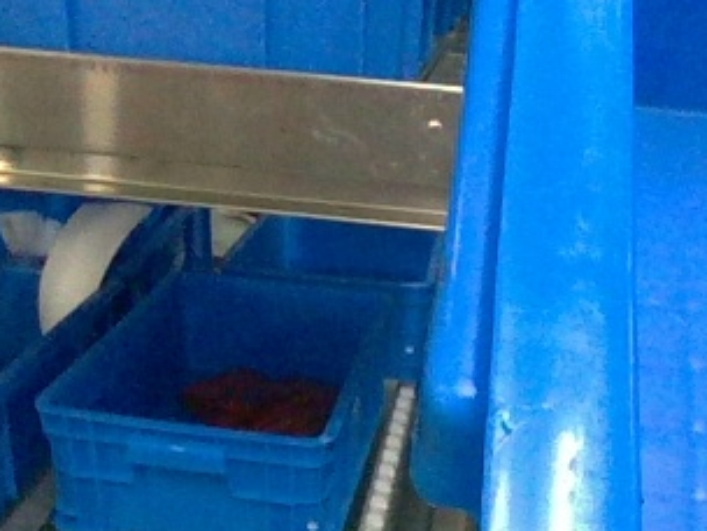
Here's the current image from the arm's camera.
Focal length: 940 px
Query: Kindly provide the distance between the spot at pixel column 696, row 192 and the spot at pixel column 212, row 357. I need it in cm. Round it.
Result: 112 centimetres
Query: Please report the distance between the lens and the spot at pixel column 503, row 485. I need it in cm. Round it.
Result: 8 centimetres
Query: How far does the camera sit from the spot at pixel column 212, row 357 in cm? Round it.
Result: 136 centimetres
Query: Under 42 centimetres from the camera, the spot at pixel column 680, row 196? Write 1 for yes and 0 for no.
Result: 1
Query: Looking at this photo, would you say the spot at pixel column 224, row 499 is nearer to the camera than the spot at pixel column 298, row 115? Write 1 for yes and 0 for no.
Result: 0
